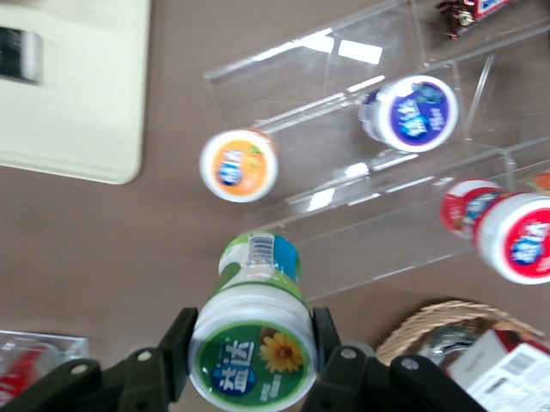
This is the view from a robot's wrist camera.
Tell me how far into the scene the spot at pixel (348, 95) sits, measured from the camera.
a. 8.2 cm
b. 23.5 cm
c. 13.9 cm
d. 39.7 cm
d.
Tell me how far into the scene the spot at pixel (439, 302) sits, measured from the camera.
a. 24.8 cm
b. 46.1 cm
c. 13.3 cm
b.
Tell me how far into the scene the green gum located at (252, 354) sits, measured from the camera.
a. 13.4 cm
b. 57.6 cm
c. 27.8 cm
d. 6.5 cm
a.
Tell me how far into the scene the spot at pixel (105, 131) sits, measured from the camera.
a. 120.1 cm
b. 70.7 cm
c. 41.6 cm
c.
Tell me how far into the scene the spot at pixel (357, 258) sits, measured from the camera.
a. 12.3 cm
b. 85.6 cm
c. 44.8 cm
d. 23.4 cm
c.
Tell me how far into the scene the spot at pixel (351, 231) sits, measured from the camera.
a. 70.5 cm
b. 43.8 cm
b.
